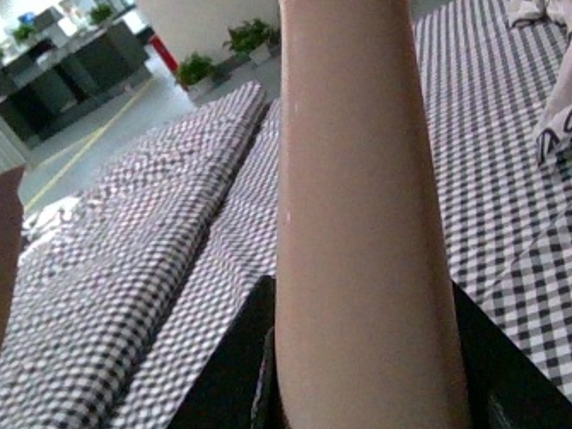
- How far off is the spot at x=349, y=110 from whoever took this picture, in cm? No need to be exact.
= 9
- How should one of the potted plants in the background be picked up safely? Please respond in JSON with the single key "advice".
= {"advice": "Grasp the pot firmly and keep it upright, avoiding pulling on the leaves."}
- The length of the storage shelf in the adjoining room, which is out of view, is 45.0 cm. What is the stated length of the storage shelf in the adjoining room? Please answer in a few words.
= 45.0 cm
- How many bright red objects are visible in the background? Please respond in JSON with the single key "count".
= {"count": 1}
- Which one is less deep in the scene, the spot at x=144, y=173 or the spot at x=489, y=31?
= spot at x=489, y=31
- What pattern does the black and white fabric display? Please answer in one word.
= Checkered
